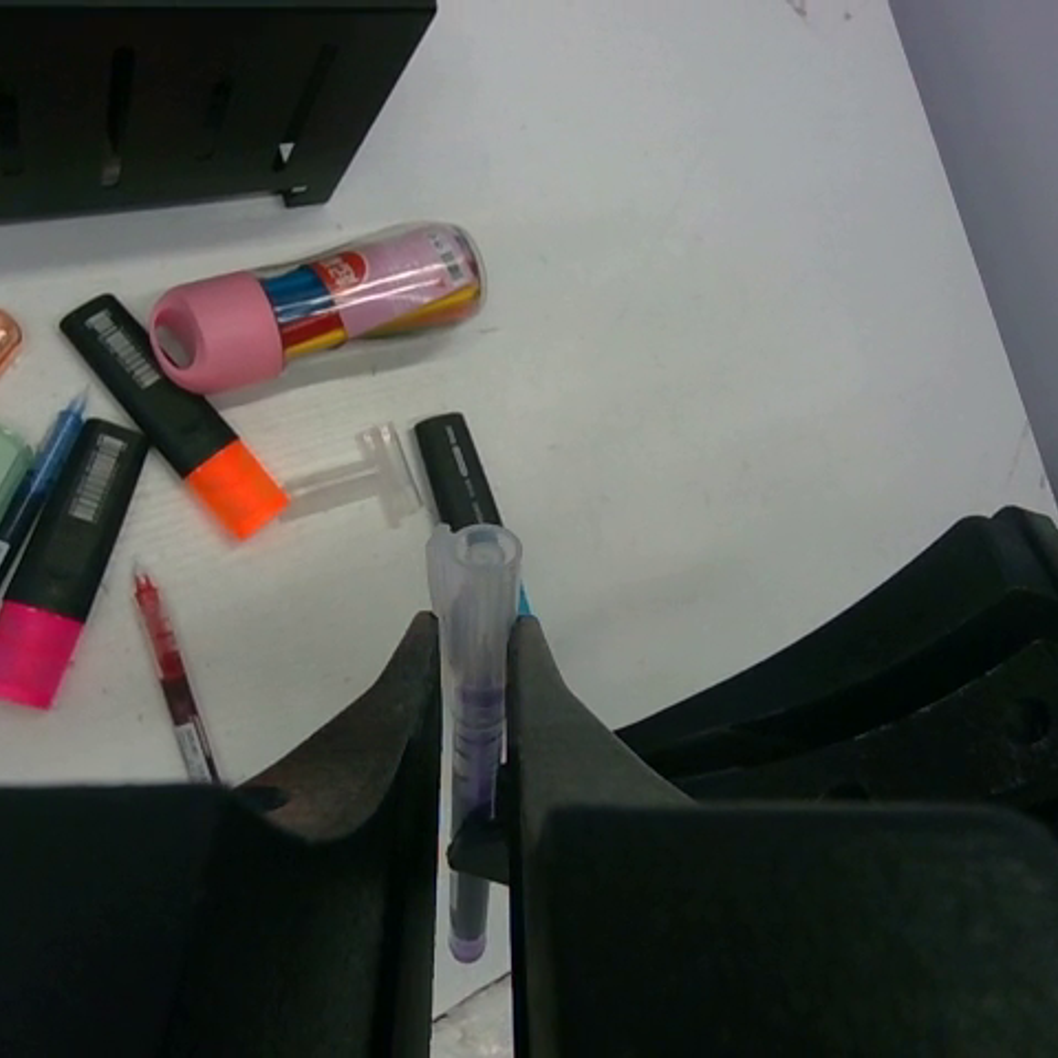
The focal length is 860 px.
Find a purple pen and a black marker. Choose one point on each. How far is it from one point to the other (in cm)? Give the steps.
Purple pen: at (470, 710), depth ≈ 14.9 cm
Black marker: at (457, 470), depth ≈ 37.7 cm
Gap in the image plane ≈ 6.2 cm
Depth gap = 37.7 − 14.9 = 22.8 cm
Straight-line distance = √(gap in the image plane² + depth gap²) = √(6.2² + 22.8²) = 23.6 cm
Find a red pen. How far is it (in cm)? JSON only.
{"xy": [173, 673], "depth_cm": 31.9}
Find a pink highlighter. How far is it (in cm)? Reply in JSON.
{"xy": [62, 574], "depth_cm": 29.8}
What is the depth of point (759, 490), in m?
0.477
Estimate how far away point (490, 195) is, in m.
0.422
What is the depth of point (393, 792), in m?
0.081
